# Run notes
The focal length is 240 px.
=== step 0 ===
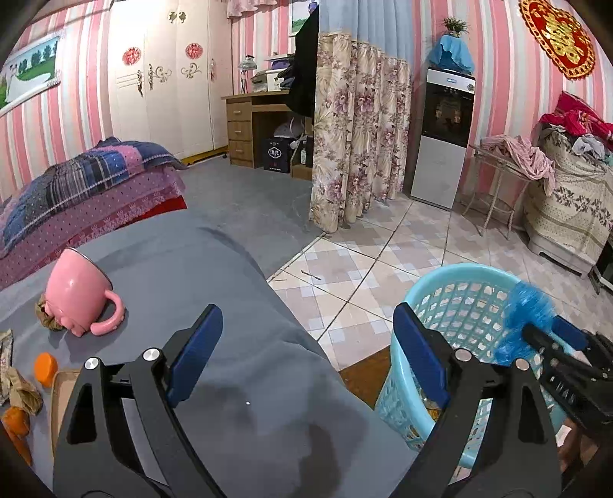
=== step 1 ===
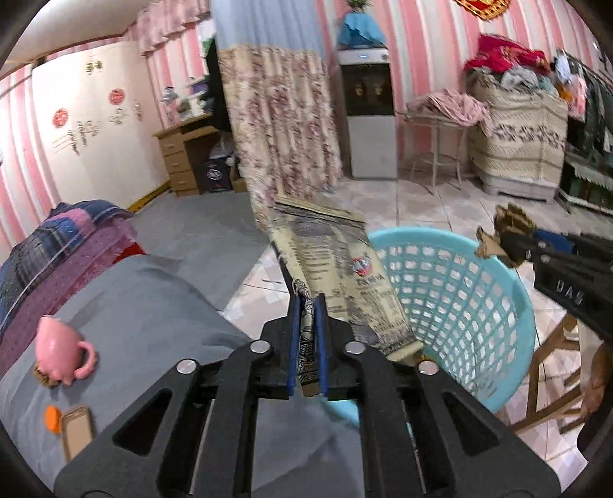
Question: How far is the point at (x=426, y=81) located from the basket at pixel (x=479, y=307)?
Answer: 76.0 inches.

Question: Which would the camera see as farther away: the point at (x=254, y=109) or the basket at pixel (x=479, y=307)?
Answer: The point at (x=254, y=109).

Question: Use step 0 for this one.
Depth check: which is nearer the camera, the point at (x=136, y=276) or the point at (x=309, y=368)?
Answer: The point at (x=309, y=368).

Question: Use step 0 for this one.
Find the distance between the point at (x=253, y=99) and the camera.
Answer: 71.3 inches.

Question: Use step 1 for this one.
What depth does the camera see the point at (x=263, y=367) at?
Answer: 2.7 inches.

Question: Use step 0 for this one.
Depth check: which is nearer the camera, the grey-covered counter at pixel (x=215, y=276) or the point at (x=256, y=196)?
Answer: The grey-covered counter at pixel (x=215, y=276).

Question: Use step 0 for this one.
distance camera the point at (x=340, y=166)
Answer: 37.6 inches.

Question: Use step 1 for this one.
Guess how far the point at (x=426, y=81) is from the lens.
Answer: 54.3 inches.

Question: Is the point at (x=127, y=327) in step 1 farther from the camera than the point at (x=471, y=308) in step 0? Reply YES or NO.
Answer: NO.

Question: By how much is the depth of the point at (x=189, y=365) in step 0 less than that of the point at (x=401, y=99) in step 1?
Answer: 58.0 inches.

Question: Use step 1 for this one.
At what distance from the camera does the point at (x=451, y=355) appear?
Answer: 12.0 inches.

